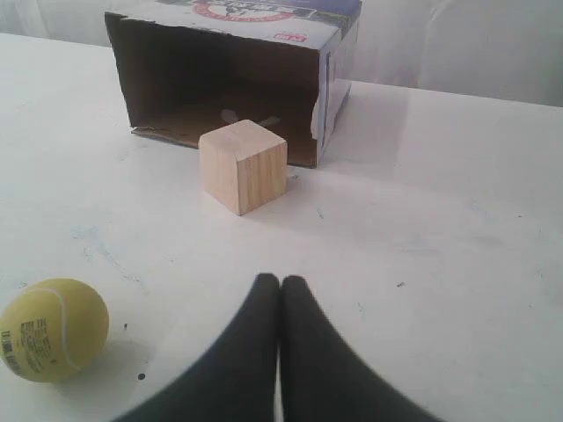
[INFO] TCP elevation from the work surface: 157 millimeters
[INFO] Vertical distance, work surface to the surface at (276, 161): 44 millimeters
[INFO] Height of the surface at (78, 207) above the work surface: 0 millimeters
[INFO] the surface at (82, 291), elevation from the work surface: 51 millimeters
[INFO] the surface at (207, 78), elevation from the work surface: 15 millimeters
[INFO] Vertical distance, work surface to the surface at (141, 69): 69 millimeters
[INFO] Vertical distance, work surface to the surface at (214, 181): 21 millimeters
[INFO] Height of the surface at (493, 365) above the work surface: 0 millimeters
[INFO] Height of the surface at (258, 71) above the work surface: 19 millimeters
